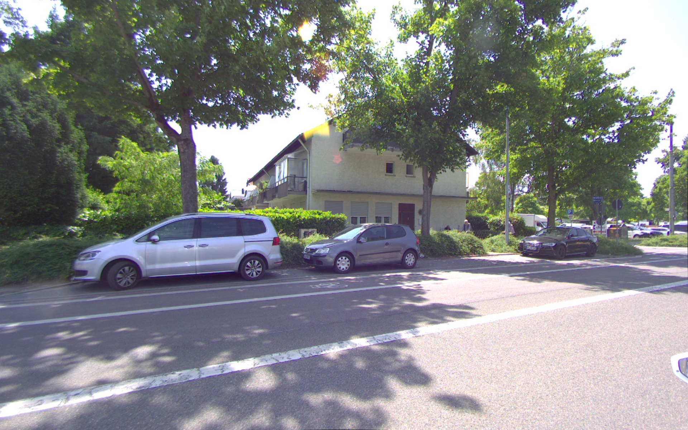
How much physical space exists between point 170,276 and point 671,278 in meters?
13.0

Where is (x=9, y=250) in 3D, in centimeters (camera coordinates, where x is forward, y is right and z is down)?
(838, -802, 75)

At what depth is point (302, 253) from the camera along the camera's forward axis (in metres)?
11.0

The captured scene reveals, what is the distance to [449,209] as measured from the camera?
2615 cm

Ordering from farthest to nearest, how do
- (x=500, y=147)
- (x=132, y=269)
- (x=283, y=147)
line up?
(x=283, y=147), (x=500, y=147), (x=132, y=269)

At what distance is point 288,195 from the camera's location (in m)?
26.6

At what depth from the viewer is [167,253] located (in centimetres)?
823

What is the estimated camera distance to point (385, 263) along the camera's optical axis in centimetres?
1249

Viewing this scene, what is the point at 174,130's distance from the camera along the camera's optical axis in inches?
450

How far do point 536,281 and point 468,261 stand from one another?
4.89 metres

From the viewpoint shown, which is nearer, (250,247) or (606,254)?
(250,247)

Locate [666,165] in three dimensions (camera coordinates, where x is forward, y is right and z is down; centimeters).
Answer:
(3057, 2769, -432)

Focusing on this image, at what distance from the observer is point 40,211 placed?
12.4 m

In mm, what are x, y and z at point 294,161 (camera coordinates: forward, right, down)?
(26144, -3875, -3989)

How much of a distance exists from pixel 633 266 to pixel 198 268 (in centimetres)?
1389

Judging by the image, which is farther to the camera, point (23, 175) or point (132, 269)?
point (23, 175)

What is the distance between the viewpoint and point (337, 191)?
2216cm

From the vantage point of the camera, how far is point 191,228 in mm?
8524

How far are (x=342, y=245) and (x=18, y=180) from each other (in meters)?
10.7

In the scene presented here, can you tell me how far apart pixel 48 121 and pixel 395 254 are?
1259 centimetres

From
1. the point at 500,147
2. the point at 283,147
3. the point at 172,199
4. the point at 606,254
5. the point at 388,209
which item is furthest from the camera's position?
the point at 283,147

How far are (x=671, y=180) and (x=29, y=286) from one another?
139 feet

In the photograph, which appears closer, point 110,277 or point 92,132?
point 110,277
